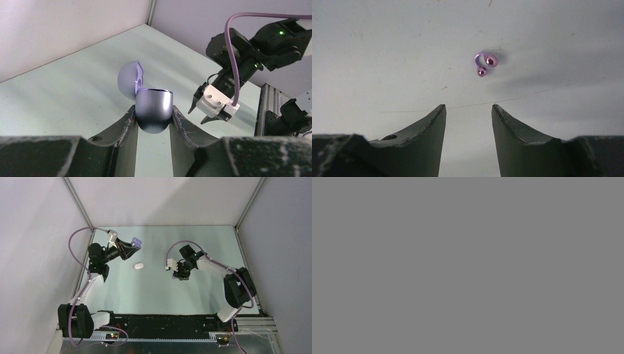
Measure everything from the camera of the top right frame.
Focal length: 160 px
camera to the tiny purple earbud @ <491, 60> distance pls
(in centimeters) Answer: 19 centimeters
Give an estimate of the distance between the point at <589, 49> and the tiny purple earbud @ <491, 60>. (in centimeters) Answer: 13 centimeters
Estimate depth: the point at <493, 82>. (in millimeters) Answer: 204 millimeters
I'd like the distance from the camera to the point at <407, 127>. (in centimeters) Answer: 9 centimeters
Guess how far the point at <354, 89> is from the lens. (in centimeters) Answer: 19 centimeters
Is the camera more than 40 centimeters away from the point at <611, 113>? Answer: Nope
